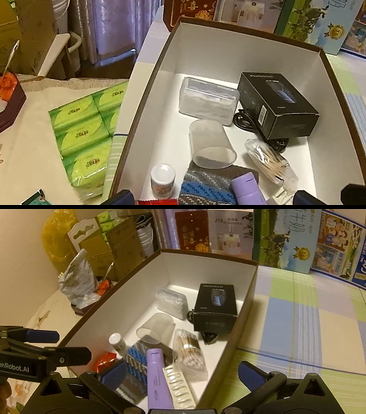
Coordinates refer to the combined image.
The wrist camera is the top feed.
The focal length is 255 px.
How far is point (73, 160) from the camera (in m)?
0.494
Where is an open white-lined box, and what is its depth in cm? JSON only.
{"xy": [241, 51], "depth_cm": 40.5}
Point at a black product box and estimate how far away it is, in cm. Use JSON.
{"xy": [276, 104], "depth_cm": 34.2}
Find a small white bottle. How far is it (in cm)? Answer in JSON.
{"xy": [163, 180], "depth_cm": 26.1}
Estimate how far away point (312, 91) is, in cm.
39.9
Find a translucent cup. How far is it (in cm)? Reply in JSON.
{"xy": [212, 145], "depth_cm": 32.9}
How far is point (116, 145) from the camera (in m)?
0.336
